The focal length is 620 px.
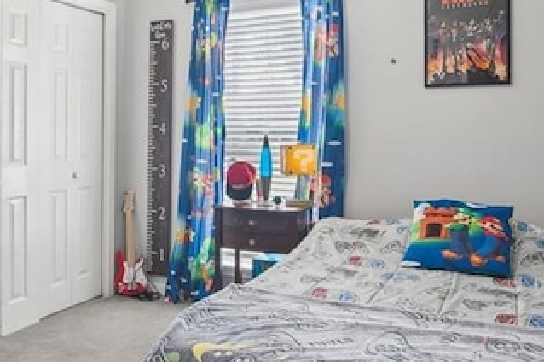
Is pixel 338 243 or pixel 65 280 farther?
pixel 65 280

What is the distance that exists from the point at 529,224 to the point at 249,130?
177cm

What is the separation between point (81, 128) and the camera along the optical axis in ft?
13.3

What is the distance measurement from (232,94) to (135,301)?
5.17 ft

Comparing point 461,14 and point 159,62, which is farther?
point 159,62

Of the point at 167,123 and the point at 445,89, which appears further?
the point at 167,123

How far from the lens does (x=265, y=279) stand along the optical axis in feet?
8.40

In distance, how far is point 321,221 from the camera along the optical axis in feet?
11.3

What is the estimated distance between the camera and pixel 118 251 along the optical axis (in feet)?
14.5

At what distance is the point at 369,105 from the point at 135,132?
171 cm

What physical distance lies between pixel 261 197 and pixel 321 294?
1.56 meters

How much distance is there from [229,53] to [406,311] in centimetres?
248

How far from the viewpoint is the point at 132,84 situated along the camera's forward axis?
14.5ft

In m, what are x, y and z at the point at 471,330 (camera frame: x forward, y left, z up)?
(1.92, -0.59, -0.45)

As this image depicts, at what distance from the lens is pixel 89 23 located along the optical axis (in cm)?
406

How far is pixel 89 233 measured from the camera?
419 cm

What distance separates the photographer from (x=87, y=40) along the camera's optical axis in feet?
13.3

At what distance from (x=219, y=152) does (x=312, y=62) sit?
2.81 feet

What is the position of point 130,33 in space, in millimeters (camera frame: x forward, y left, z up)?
(4406, 1039, 1080)

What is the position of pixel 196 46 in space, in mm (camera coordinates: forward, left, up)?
(4085, 509, 900)

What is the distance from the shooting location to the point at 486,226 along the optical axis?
2865mm
